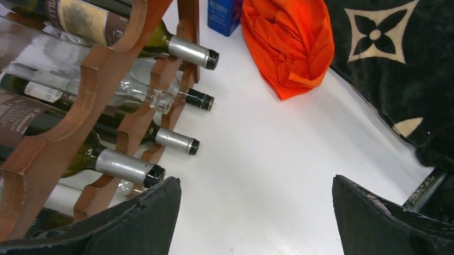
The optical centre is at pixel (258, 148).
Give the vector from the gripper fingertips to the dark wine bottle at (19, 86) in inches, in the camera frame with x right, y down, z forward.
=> -13.1, -4.1, 8.6
